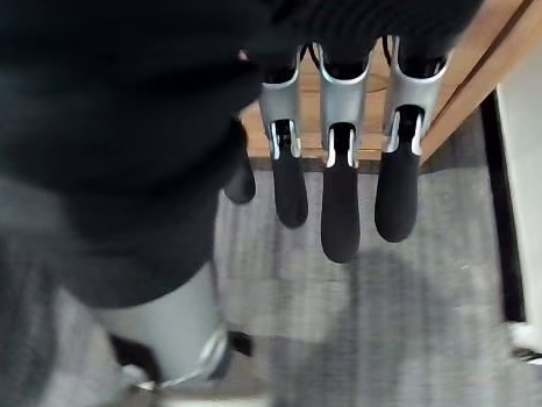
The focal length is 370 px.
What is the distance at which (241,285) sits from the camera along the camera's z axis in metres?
0.670

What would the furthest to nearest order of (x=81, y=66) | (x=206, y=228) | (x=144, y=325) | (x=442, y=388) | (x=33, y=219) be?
1. (x=442, y=388)
2. (x=144, y=325)
3. (x=206, y=228)
4. (x=33, y=219)
5. (x=81, y=66)

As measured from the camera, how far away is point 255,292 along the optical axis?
666 mm

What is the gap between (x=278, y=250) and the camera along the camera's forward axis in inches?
27.02

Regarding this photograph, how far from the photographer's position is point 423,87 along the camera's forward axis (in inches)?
4.45

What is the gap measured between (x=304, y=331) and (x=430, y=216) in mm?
323

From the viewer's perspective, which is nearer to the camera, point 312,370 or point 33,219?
point 33,219

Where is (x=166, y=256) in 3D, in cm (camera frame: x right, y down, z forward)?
(-3.6, 1.8, 13.0)

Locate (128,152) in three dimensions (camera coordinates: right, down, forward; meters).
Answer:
(-0.031, -0.011, 0.082)

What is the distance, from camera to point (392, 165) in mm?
132

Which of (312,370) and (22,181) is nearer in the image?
(22,181)

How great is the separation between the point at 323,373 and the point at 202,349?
0.496 m

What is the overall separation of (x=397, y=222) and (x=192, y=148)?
0.087m

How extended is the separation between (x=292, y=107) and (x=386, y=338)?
599 mm

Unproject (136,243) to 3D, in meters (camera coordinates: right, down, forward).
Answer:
(-0.041, 0.012, 0.116)

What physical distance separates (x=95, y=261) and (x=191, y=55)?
0.083 metres

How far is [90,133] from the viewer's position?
75 mm

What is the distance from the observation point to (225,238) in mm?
697

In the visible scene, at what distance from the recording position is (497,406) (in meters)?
0.605

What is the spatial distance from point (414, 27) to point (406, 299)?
0.649m

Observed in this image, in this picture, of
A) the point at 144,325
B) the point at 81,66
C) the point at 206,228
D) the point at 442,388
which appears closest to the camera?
the point at 81,66

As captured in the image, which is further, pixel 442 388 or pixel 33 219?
pixel 442 388

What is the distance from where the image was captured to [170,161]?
8.8 cm
